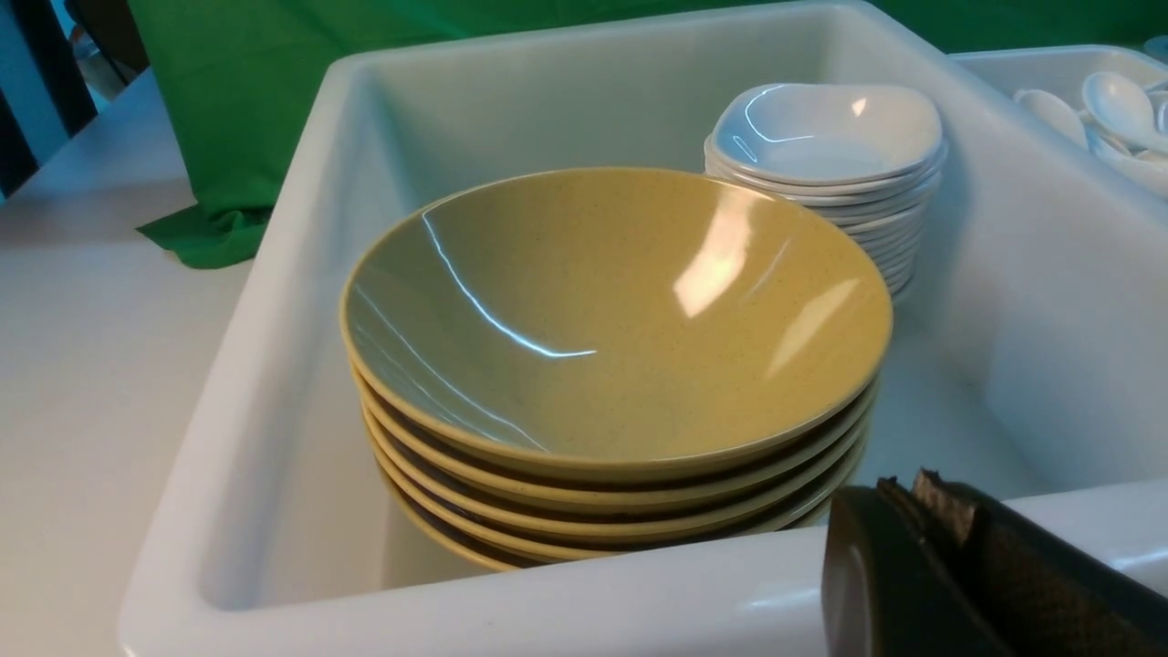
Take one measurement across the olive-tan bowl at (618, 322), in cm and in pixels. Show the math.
Physical size: about 21.3 cm
Edges: (341, 325), (891, 325)
Apparent size = 891 - 341 = 550 px
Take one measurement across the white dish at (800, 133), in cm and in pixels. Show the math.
Physical size: about 12.8 cm
Edges: (714, 134), (941, 134)
Apparent size = 941 - 714 = 227 px
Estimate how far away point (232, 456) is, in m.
0.279
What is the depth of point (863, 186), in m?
0.443
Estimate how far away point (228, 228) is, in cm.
71.6
